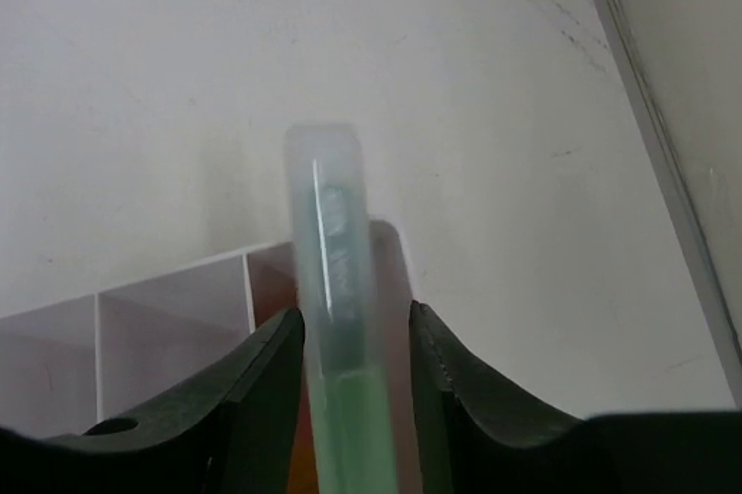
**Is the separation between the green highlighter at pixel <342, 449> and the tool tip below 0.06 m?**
yep

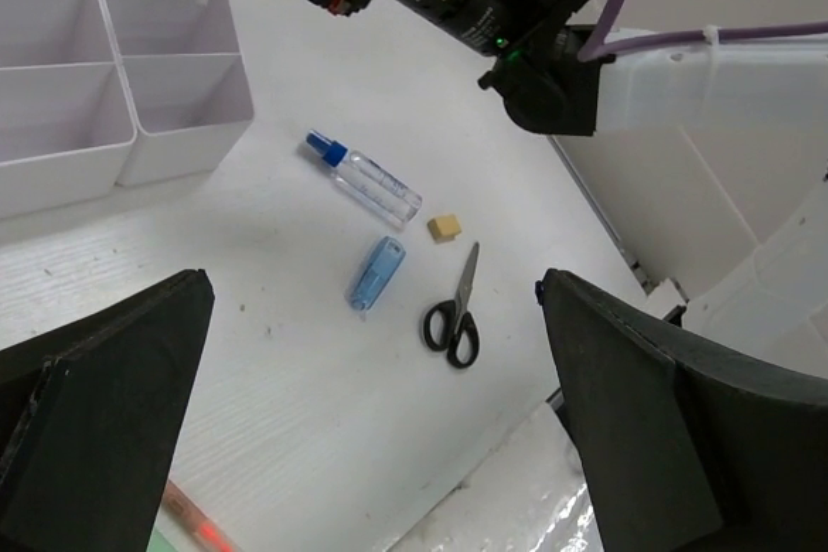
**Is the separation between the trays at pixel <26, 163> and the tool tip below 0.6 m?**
yep

